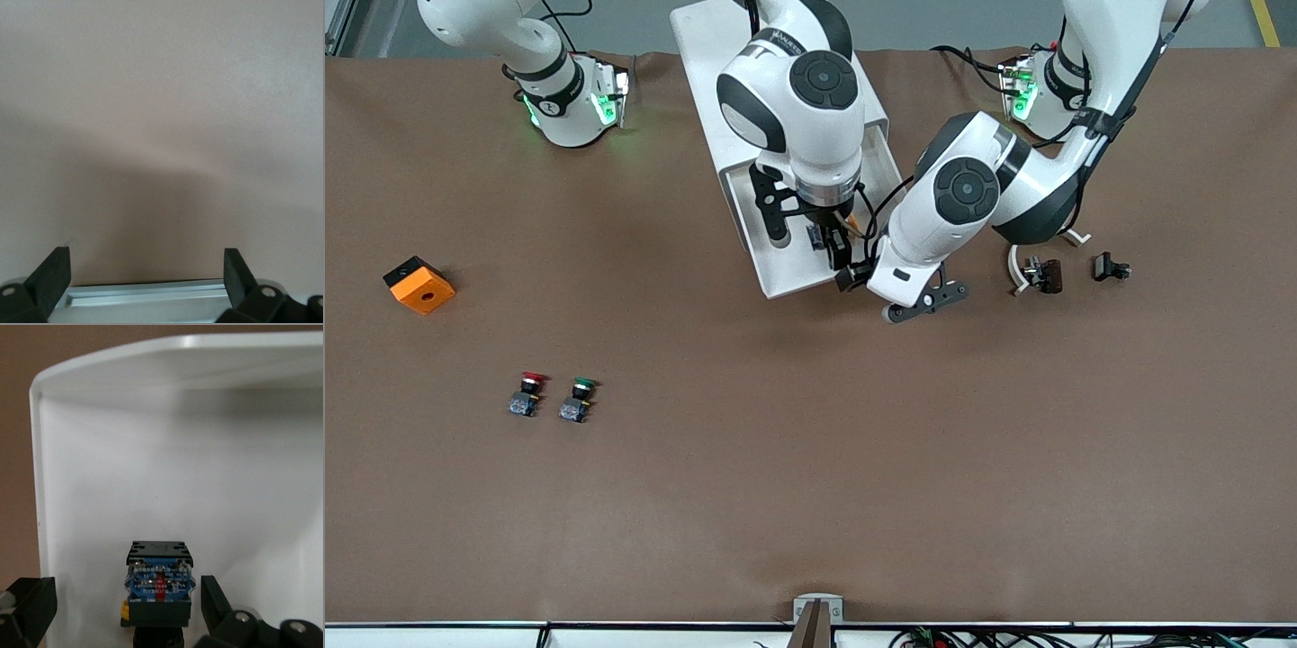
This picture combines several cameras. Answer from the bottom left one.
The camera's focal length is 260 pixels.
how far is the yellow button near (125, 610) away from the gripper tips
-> 1.7 cm
